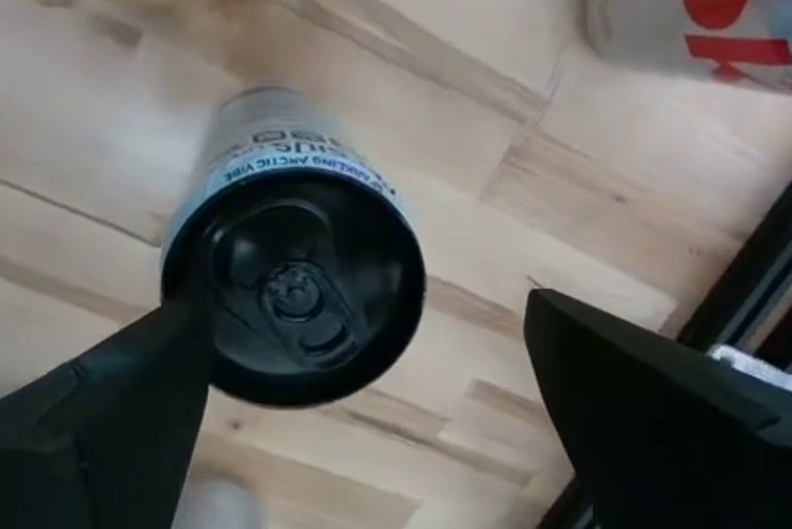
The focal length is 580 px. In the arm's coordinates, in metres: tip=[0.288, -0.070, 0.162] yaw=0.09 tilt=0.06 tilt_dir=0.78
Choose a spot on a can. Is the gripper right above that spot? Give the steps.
Can: at (291, 248)
Spot straight below the gripper: (376, 284)
Gap right in the image ≈ -0.018 m
Gap up in the image ≈ 0.009 m
Image right, in the arm's axes = (cos(yaw), sin(yaw)) = (cos(0.09), sin(0.09)) = (0.996, 0.090)
Image up, in the arm's axes = (-sin(yaw), cos(yaw)) = (-0.090, 0.996)
Move = gap right × image right + gap up × image up = -0.018 × (0.996, 0.090) + 0.009 × (-0.090, 0.996) = (-0.019, 0.007) m
New position = tip + move = (0.288, -0.070) + (-0.019, 0.007) = (0.269, -0.063) m
Distance to move = √((-0.019)² + 0.007²) = 0.02025 m
Lined up (within 0.02 m)? 0.02025 ≥ 0.02, so no
